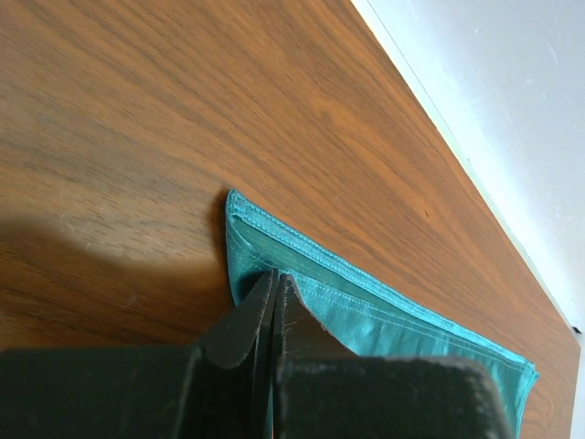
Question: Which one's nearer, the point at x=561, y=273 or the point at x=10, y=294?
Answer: The point at x=10, y=294.

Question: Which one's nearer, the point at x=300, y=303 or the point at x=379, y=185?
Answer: The point at x=300, y=303.

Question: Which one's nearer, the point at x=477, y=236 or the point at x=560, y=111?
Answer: The point at x=560, y=111.

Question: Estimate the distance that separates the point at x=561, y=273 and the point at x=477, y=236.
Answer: 281 millimetres.

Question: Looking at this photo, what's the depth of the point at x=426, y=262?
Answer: 251 millimetres.

